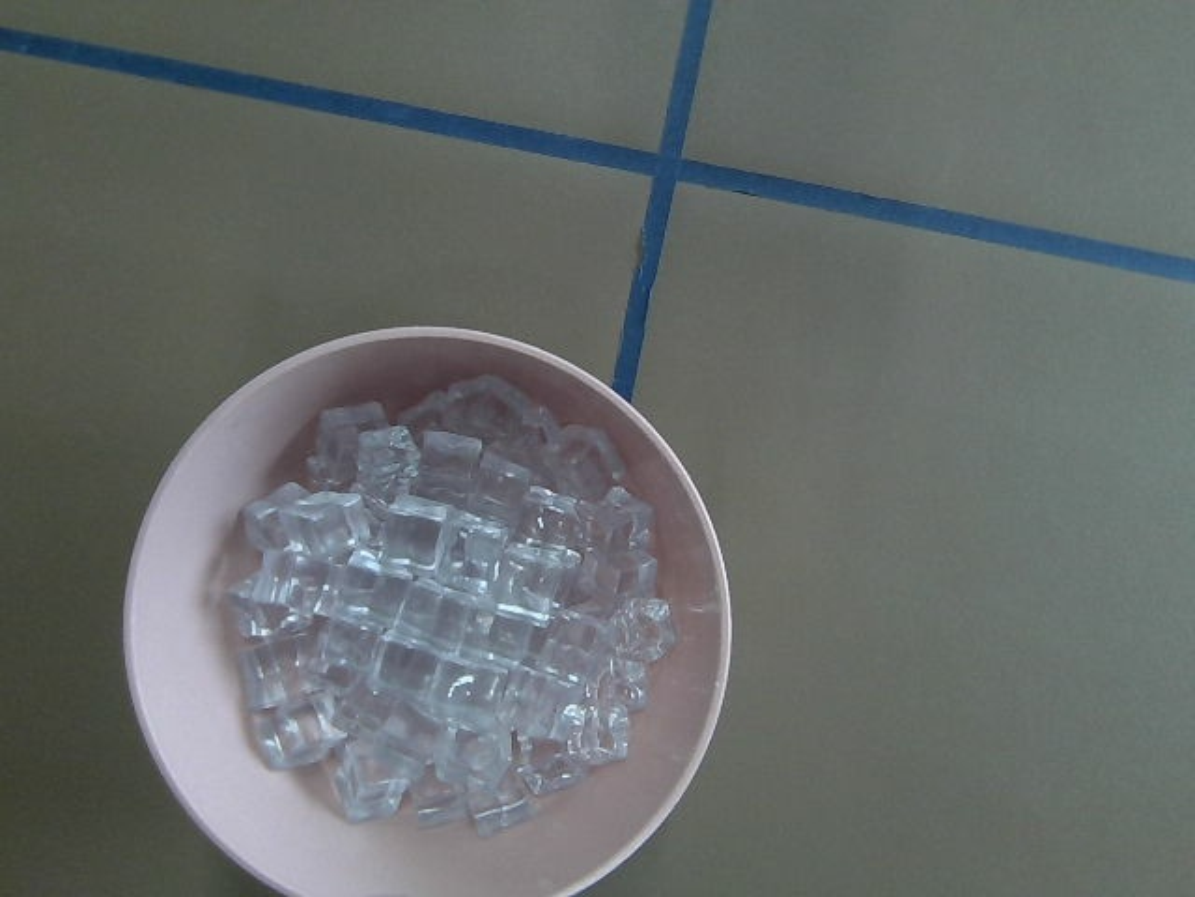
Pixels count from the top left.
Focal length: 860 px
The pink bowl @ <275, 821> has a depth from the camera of 0.31 metres.
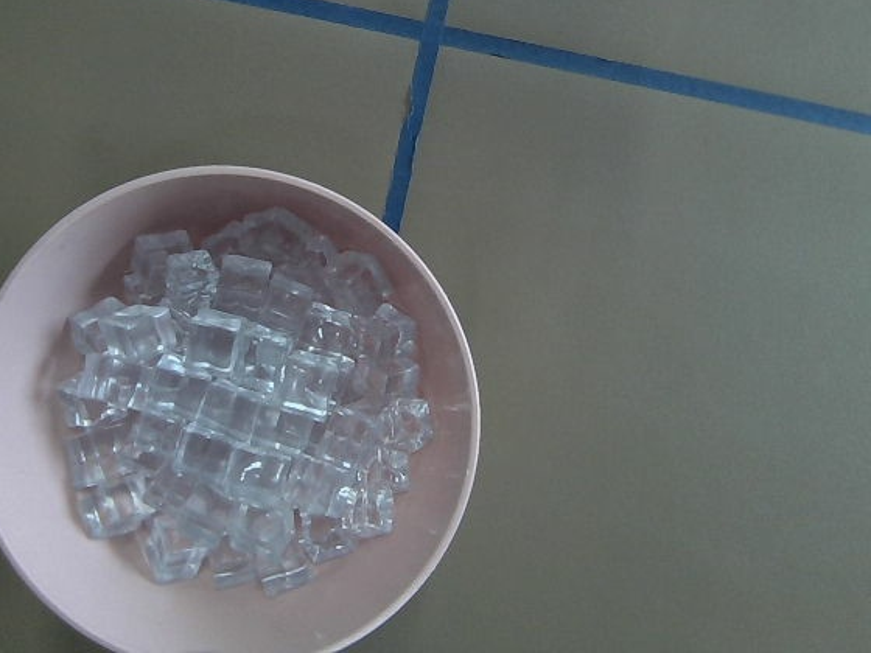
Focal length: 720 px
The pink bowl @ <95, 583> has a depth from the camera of 0.31 metres.
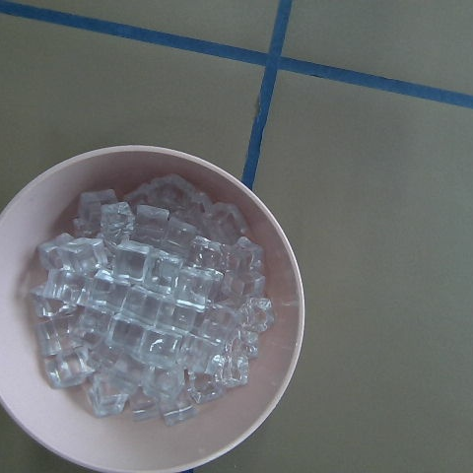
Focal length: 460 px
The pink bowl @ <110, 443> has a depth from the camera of 0.31 metres.
